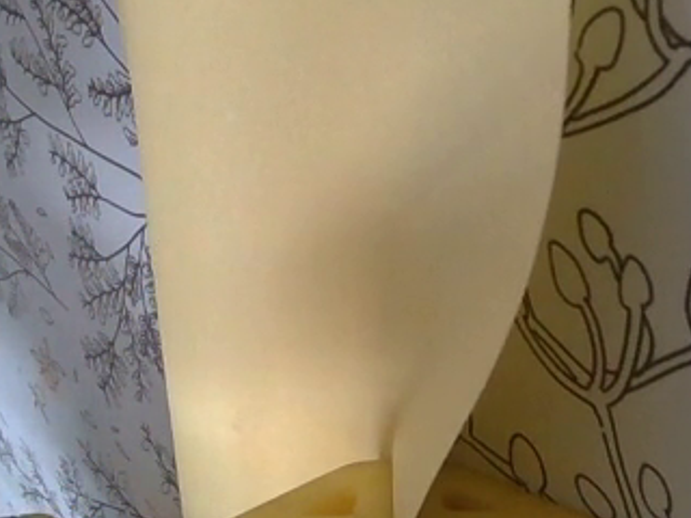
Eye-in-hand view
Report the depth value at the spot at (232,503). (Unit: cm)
11.5 centimeters

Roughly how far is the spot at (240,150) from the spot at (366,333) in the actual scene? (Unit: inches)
0.9 inches

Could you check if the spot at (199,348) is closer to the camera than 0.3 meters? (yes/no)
yes

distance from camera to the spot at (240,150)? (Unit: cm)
8.9 centimeters

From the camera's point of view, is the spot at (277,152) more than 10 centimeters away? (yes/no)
no

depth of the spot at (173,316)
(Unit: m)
0.112 meters

